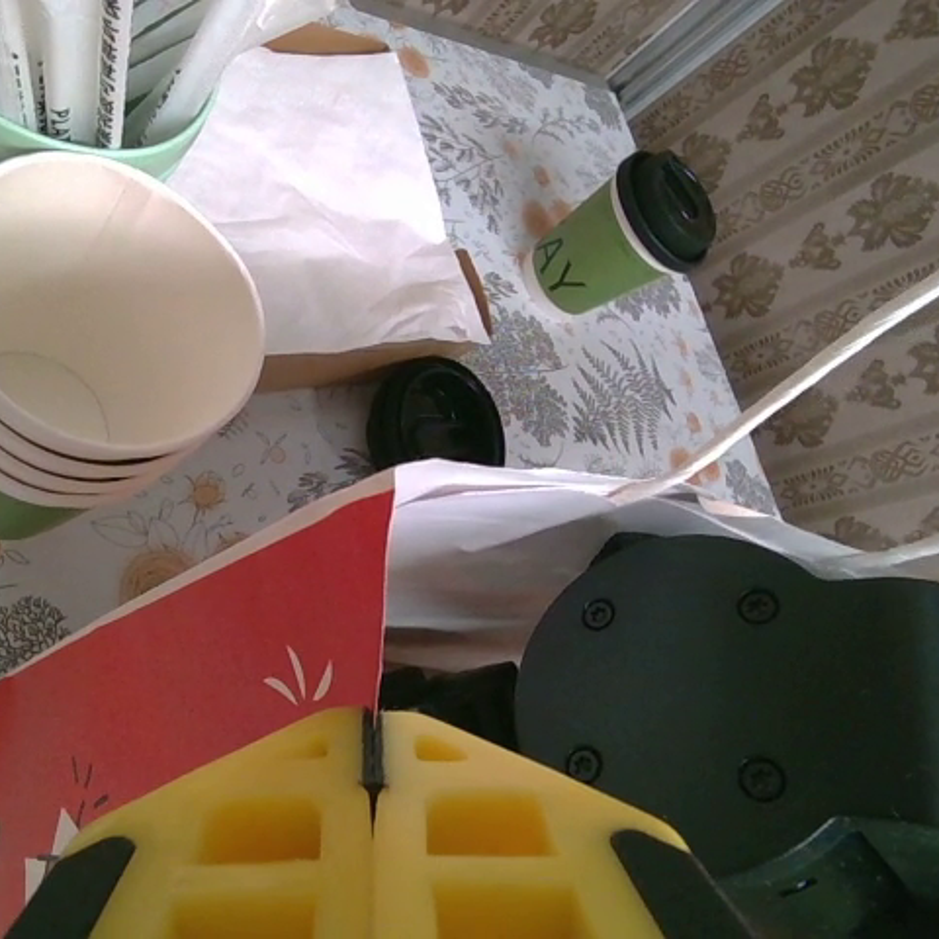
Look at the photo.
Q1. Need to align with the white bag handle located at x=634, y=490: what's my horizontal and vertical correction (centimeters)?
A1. Right by 4.9 centimeters; up by 0.7 centimeters

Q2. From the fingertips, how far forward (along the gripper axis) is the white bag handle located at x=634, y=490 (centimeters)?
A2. 5.6 centimeters

